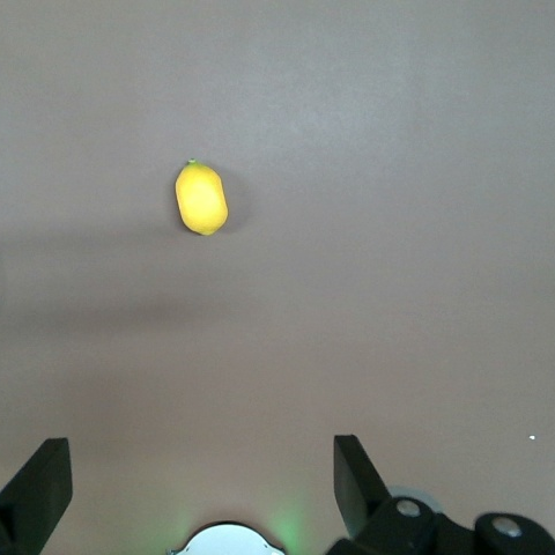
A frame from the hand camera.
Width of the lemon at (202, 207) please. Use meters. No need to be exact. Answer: 0.05m or so.
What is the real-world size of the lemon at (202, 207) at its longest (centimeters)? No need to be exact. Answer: 9cm or so.
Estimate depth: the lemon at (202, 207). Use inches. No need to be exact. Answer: 21in.
